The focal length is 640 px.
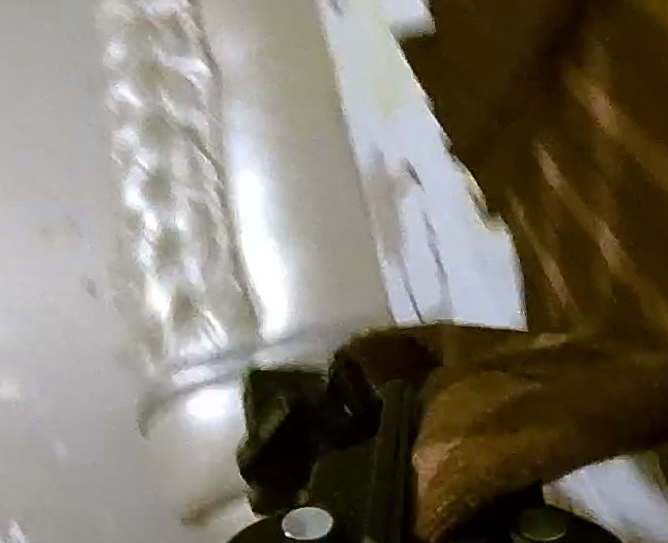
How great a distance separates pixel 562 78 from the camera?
0.305m

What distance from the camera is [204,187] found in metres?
1.302

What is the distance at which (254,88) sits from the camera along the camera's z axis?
1.285m

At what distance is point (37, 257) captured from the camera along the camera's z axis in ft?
5.272

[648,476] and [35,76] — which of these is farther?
[35,76]

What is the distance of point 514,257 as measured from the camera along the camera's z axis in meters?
0.465

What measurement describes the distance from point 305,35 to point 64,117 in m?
0.793

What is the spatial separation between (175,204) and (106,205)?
403 mm

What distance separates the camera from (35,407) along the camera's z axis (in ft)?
5.107

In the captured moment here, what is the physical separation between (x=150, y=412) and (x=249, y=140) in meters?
0.607

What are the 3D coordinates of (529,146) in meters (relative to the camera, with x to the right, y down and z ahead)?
(0.119, -0.077, 0.376)

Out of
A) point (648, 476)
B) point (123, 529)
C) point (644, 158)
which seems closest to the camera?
point (644, 158)

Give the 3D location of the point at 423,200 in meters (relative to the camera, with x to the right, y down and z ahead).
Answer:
(0.108, -0.086, 0.774)

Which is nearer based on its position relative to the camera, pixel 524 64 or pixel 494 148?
pixel 524 64

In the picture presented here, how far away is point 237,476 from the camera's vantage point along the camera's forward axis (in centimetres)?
121.4

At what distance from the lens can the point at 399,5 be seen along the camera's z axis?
2.121ft

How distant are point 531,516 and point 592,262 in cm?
27.5

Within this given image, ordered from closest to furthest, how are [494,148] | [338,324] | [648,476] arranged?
[648,476] → [494,148] → [338,324]

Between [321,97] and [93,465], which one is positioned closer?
[321,97]

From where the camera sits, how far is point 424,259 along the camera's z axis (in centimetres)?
83.4

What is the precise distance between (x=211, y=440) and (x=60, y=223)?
2.531ft

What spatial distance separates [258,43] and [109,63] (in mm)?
409

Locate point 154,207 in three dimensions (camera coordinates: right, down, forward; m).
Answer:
(-0.387, -0.133, 1.344)
